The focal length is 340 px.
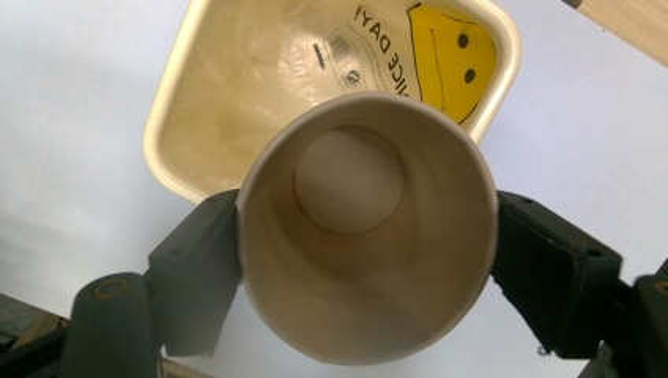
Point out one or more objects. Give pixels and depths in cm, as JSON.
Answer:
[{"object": "paper cup", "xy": [358, 260], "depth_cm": 16.5}]

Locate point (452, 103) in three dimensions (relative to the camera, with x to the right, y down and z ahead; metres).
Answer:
(0.072, -0.052, 0.207)

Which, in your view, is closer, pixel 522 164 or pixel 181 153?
pixel 181 153

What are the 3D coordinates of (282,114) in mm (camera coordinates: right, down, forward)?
(-45, -66, 305)

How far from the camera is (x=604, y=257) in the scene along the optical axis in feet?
0.21

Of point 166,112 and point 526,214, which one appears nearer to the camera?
point 526,214

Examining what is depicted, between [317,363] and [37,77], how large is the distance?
38.4 cm

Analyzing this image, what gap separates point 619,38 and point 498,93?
275mm

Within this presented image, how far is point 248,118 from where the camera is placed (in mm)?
302

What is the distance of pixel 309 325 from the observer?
105 mm

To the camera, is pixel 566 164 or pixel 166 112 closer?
pixel 166 112

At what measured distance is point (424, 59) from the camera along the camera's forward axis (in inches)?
9.03

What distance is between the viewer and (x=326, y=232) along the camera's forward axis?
18.1 cm

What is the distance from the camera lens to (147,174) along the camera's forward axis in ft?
1.05

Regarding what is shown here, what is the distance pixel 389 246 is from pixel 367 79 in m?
0.17

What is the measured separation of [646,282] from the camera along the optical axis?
0.206 ft

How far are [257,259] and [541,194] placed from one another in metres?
0.34

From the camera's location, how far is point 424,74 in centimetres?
23.4
